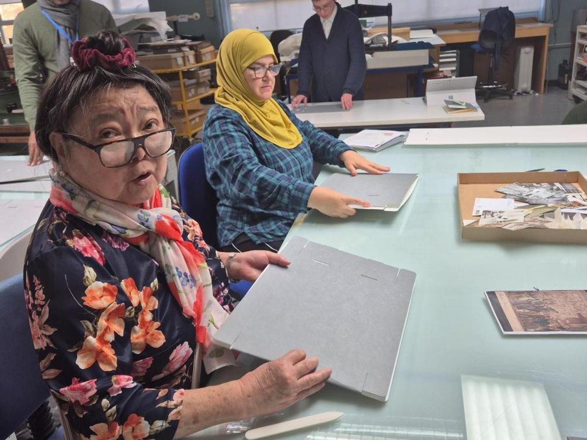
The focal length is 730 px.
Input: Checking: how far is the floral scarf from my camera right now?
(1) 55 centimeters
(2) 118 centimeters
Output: 2
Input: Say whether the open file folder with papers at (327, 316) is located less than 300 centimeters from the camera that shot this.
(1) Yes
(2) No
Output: 1
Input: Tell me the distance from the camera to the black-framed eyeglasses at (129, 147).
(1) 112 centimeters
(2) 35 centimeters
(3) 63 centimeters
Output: 1
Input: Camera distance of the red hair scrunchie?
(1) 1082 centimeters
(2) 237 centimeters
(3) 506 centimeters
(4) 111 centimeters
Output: 4
